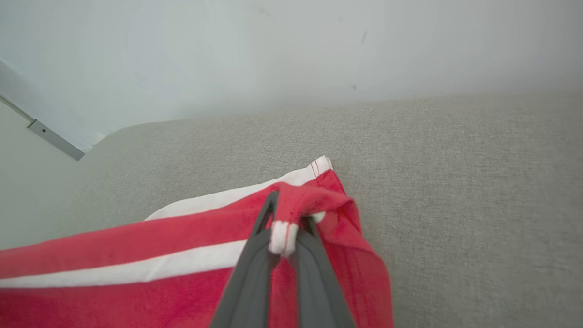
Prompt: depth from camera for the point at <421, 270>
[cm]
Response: 16.0 cm.

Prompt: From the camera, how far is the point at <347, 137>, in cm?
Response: 26.3 cm.

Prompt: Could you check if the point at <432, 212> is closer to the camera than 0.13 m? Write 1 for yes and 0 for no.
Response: 0

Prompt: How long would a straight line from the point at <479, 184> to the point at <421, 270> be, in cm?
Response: 8.6 cm.

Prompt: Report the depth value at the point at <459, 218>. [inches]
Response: 6.8 in.

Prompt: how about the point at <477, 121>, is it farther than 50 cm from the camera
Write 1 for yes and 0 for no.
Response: 0

